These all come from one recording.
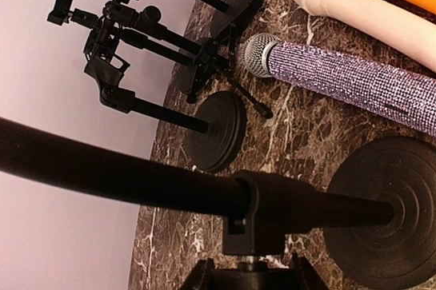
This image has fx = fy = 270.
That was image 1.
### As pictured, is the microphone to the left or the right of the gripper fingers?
right

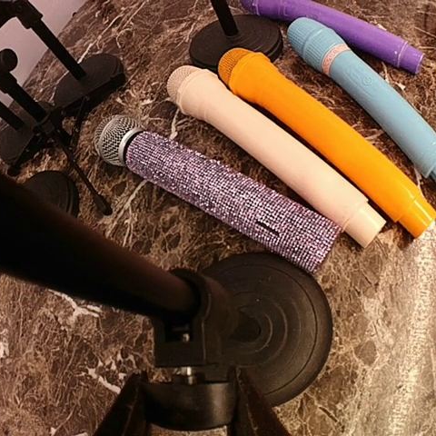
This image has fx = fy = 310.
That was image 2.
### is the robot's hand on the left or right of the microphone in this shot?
left

